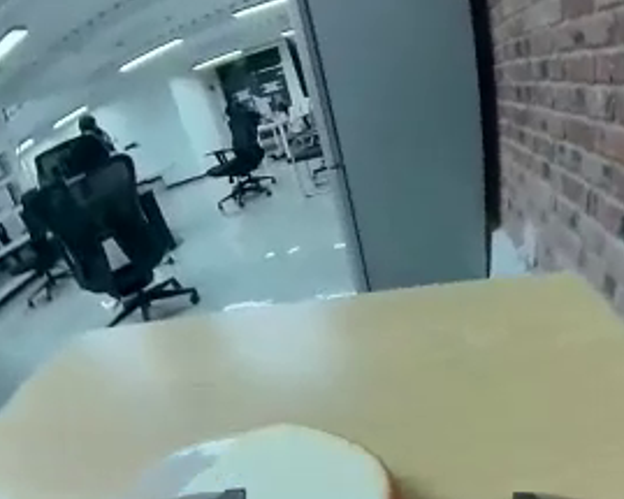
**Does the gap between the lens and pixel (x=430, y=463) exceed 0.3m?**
no

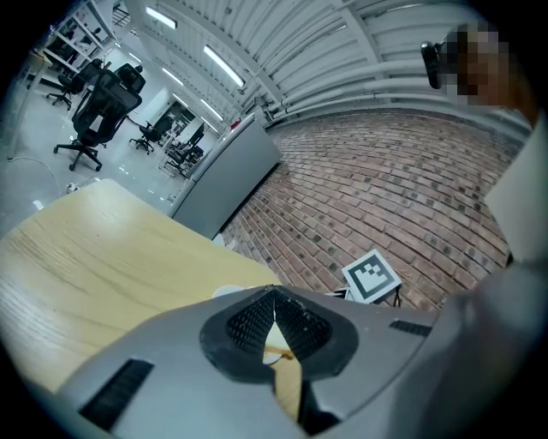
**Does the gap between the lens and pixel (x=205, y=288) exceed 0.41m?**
no

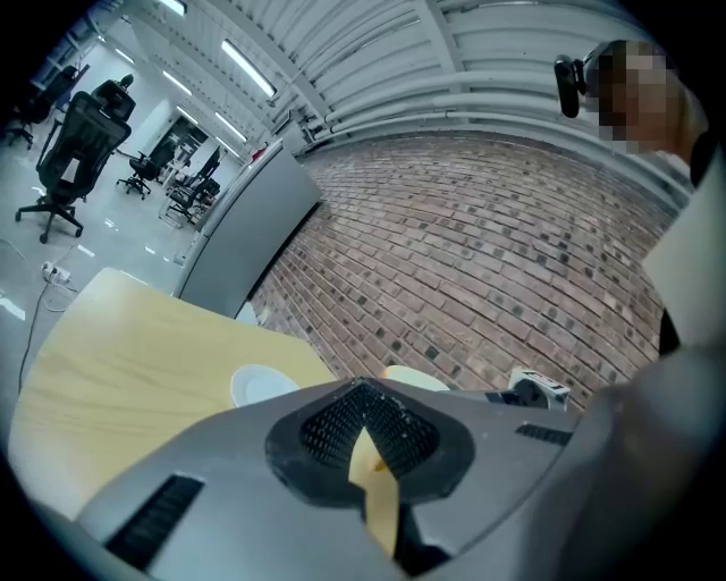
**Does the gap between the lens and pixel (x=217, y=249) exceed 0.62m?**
yes

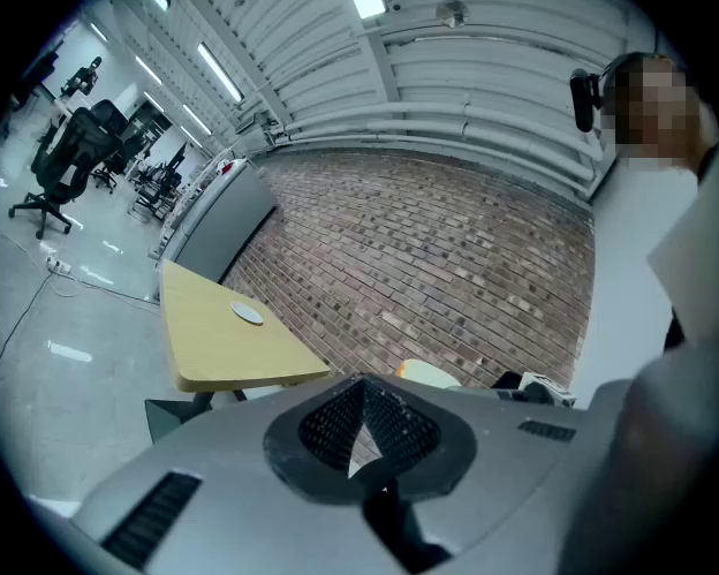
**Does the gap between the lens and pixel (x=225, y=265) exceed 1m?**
yes

